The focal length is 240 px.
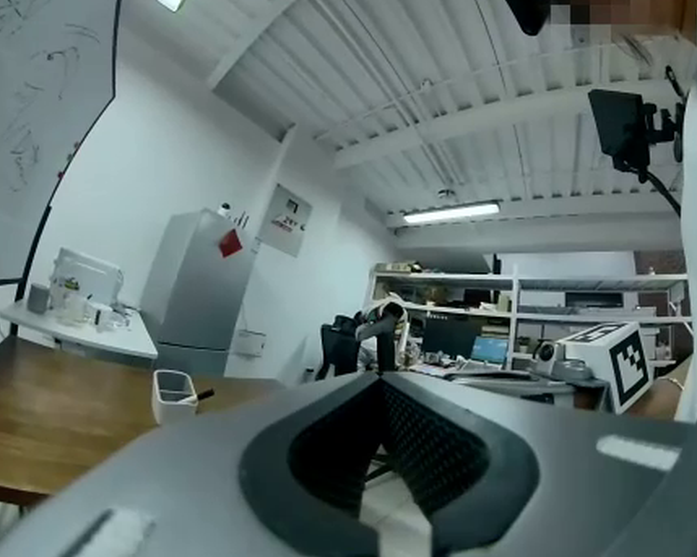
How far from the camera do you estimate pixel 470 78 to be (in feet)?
4.55

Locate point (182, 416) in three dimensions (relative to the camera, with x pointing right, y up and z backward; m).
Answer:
(-0.378, -0.317, -0.474)

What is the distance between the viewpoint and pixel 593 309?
2806mm

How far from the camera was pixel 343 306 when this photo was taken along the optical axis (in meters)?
3.27

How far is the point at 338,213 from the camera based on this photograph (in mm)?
2937

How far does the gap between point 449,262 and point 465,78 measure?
3214 millimetres

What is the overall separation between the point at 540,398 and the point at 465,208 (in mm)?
2705

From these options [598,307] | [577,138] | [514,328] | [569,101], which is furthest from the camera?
[598,307]

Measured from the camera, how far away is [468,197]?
294.9cm

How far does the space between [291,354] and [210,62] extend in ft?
9.81

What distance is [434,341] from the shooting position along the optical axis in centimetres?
248.2

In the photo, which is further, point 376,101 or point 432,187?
point 432,187

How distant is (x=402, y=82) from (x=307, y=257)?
1905mm

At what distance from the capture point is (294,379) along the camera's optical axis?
8.330 ft

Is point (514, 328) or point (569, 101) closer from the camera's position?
point (569, 101)

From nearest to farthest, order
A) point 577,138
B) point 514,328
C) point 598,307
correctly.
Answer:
point 577,138, point 514,328, point 598,307

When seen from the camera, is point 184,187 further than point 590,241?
No

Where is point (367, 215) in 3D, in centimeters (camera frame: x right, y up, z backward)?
(29.1, 96.9, -363.4)

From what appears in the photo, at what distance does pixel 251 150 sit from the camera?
219.5 centimetres

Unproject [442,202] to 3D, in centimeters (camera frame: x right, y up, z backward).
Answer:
(134.5, 109.1, -322.9)

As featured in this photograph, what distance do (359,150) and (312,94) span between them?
79.3 cm

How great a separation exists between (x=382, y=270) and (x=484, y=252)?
1.66 m

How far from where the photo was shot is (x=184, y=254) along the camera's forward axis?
1.33 metres
